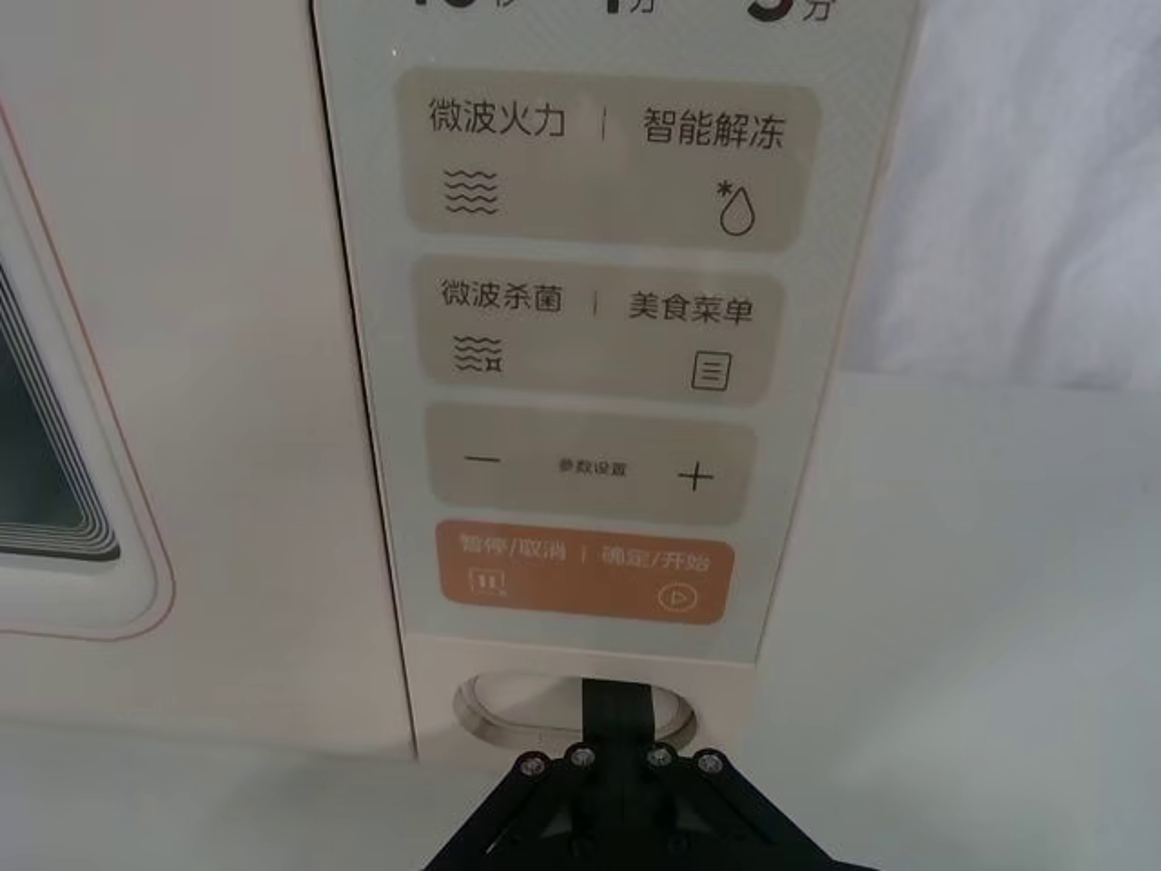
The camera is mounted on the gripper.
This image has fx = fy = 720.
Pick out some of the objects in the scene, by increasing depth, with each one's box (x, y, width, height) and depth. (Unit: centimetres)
white microwave oven: [0, 0, 916, 760], 12.3 cm
white cloth: [844, 0, 317, 388], 45.1 cm

